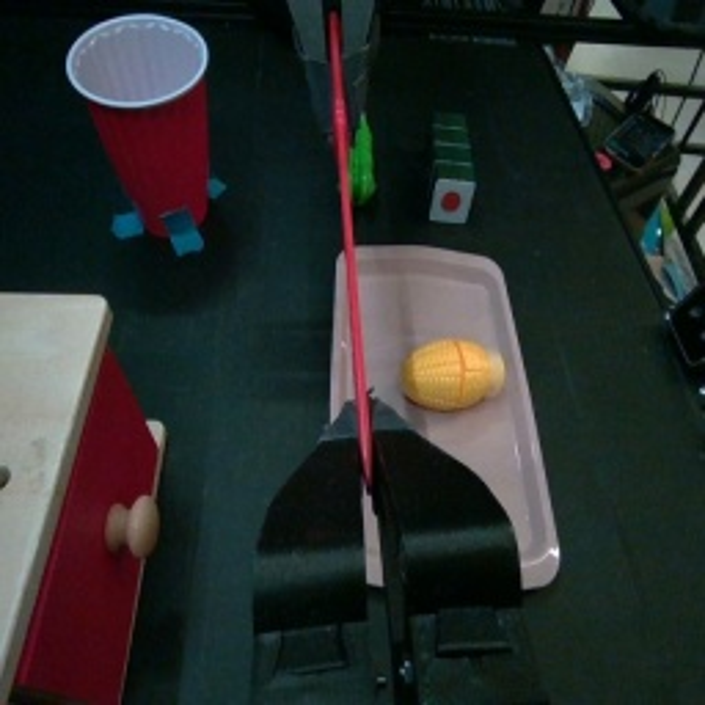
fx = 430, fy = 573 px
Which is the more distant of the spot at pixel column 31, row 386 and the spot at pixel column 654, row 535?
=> The spot at pixel column 654, row 535
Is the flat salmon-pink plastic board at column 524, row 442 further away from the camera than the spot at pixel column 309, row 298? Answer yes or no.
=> No
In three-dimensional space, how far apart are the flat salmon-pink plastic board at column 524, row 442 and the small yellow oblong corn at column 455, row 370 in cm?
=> 6.8 cm
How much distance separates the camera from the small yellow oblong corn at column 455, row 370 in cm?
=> 30.3 cm
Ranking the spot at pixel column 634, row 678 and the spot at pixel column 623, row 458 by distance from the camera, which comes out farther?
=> The spot at pixel column 623, row 458
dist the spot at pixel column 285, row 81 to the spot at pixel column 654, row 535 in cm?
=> 50.0 cm
